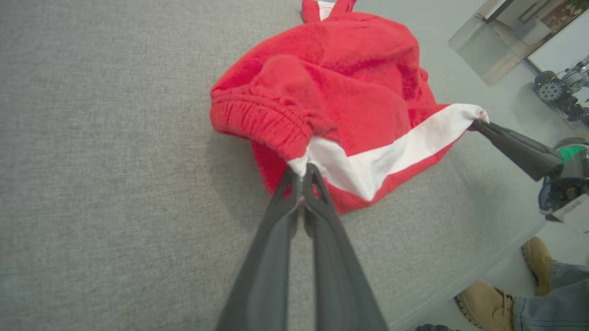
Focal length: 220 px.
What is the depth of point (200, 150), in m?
0.16
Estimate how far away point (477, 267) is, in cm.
23.1
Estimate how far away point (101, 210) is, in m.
0.12
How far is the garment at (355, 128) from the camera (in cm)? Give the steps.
True size ≈ 17.0 cm
Opposite edges: (272, 37), (404, 181)
Apparent size = √((404 - 272)² + (181 - 37)²) = 195 px
Depth = focal length · true size / apparent size = 220 · 17.0 / 195 = 19.2 cm
